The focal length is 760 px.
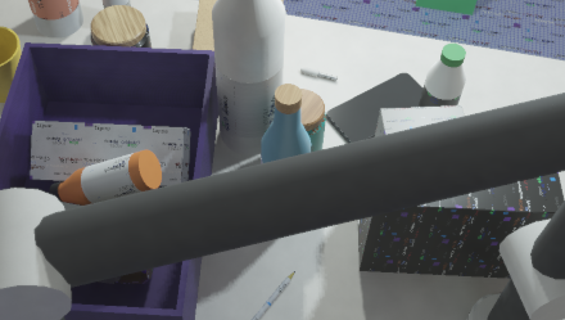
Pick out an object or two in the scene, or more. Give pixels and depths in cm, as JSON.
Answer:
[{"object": "bottle", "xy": [111, 179], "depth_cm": 89.9}]

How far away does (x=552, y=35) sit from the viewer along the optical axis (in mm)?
2535

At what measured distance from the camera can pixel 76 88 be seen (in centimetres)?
108.2

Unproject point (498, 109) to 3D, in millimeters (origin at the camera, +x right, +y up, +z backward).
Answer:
(155, 36, -549)

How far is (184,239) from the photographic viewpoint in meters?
0.526

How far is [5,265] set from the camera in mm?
505

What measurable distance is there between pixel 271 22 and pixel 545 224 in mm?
370

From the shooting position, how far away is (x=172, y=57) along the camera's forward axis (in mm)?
1021

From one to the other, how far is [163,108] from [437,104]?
0.390 m

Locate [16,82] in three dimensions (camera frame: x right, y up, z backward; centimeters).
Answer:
(-34.8, 10.0, -97.7)

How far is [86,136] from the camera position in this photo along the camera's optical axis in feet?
3.163

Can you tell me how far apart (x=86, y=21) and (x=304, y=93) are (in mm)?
440

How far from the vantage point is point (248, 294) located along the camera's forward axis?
3.107 feet

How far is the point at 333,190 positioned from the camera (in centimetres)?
52.7
